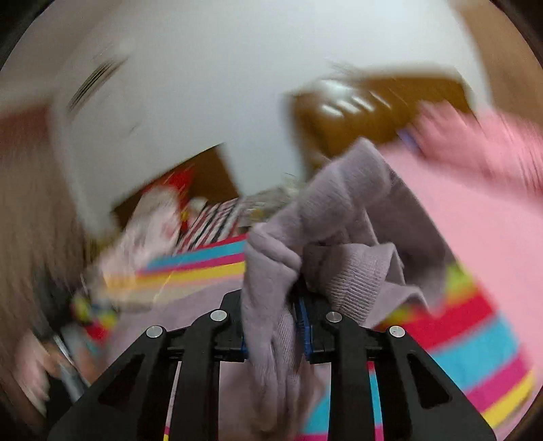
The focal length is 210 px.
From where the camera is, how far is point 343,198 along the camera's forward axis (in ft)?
0.256

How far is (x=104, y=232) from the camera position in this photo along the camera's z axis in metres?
1.703

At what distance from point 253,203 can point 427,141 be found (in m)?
1.218

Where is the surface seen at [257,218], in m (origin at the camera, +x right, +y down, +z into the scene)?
(-0.099, -0.044, 1.282)

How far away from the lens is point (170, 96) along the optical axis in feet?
4.559

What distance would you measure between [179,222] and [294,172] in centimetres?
95.3

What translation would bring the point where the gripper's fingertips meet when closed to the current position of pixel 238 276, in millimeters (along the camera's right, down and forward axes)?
(-70, 62, 268)

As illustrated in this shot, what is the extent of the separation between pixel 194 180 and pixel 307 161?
95.5cm

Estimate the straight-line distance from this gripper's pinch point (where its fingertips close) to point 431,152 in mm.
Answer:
1164

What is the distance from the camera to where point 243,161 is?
162.3 cm

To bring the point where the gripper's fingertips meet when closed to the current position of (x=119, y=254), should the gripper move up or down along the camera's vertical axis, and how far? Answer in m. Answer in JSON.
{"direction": "down", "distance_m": 0.178}

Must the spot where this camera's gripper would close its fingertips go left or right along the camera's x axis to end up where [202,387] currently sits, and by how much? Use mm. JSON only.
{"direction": "left", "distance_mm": 22}

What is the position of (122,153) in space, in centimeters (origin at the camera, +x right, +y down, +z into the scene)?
(-150.8, -72.3, 161.1)

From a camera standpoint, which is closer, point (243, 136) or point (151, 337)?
point (151, 337)

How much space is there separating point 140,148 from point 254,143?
43.29 inches

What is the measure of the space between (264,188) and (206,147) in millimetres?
602

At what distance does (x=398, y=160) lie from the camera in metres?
1.027

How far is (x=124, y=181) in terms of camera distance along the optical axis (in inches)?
68.28

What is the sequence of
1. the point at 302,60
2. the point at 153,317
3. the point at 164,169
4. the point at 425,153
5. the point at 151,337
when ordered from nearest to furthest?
1. the point at 151,337
2. the point at 153,317
3. the point at 425,153
4. the point at 302,60
5. the point at 164,169

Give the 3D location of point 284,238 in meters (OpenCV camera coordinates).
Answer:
(0.004, 0.005, 0.085)

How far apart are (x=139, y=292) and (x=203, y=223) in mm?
945

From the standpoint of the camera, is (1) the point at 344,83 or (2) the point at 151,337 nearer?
(2) the point at 151,337

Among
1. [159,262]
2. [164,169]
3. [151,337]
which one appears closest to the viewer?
[151,337]

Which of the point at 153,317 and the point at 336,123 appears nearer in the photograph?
the point at 153,317

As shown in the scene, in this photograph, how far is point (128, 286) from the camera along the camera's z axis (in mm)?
519

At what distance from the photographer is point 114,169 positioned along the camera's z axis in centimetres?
168.5

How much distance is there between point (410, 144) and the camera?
4.149 feet
